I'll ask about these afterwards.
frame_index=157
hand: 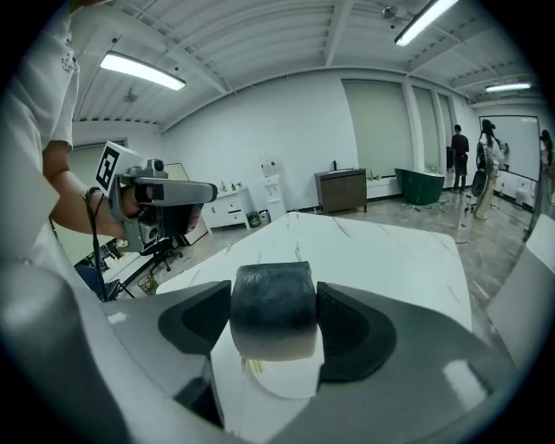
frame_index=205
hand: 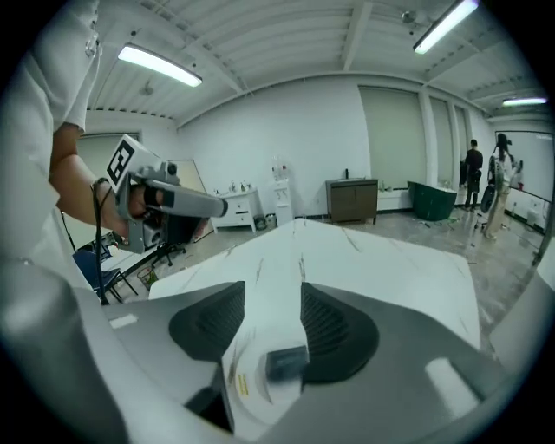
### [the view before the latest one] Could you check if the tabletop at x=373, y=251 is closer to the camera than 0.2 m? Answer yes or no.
no

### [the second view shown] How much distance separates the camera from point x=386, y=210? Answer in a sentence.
Point x=386, y=210 is at a depth of 2.34 m.

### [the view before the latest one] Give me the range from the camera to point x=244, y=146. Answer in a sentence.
Point x=244, y=146 sits 2.49 m from the camera.

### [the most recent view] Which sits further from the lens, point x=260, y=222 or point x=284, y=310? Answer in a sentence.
Between point x=260, y=222 and point x=284, y=310, the one that lies farther from the camera is point x=260, y=222.

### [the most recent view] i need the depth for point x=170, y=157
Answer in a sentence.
Seen from the camera, point x=170, y=157 lies at a depth of 2.56 m.

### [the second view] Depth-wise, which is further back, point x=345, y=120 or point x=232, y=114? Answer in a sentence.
Of point x=345, y=120 and point x=232, y=114, the more distant from the viewpoint is point x=232, y=114.

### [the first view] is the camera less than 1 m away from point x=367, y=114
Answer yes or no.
no

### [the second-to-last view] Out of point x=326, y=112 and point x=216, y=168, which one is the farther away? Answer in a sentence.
Ranking point x=326, y=112 and point x=216, y=168 by depth, the farther comes out as point x=216, y=168.

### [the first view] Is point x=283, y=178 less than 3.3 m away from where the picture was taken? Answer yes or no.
yes

